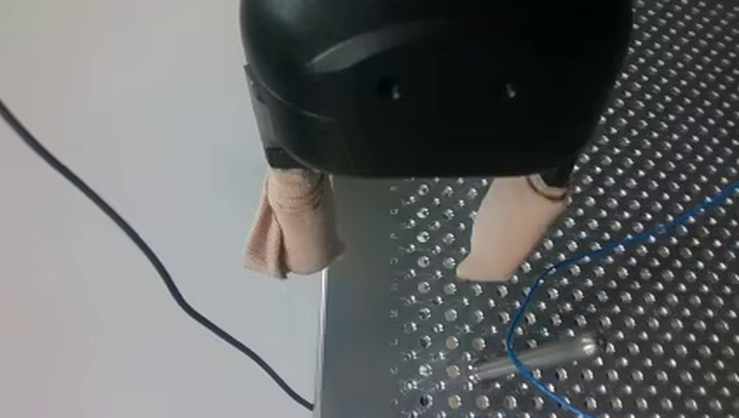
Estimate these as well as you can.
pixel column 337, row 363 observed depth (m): 0.366
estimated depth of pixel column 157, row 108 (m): 0.433
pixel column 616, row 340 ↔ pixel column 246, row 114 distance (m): 0.344
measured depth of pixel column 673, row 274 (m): 0.428
